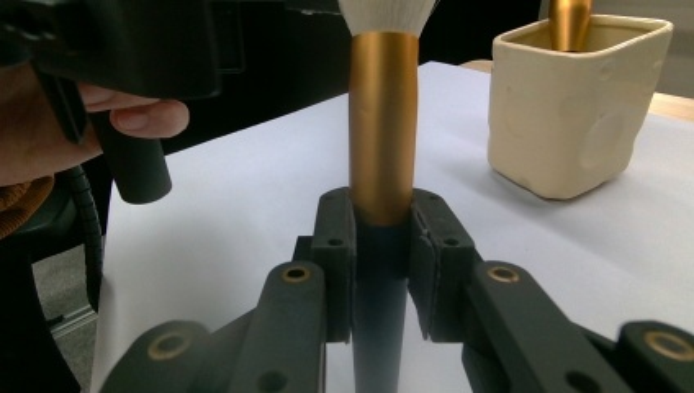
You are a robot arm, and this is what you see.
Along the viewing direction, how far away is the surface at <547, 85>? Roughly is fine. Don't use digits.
Two hundred nineteen millimetres
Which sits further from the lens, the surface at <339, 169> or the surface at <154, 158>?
The surface at <339, 169>
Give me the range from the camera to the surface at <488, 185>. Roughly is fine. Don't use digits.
Two hundred ninety-three millimetres
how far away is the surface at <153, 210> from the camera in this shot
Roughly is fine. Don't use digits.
Three hundred fifty-six millimetres
